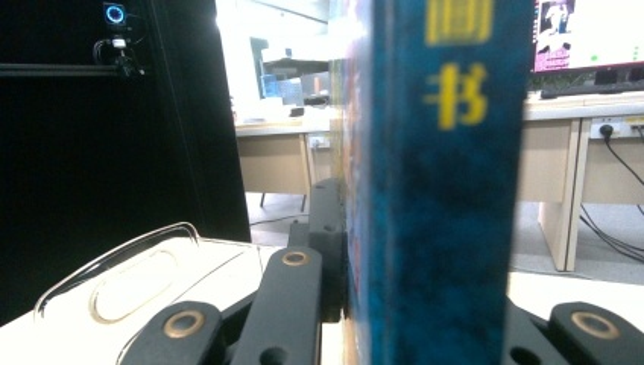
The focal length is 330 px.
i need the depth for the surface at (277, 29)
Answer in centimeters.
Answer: 382.9 centimeters
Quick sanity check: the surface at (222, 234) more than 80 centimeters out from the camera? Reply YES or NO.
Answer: YES
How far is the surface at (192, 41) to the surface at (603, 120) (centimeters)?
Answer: 172.3 centimeters
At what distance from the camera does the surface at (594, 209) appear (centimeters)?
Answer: 197.4 centimeters
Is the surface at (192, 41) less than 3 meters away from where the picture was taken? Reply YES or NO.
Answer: YES
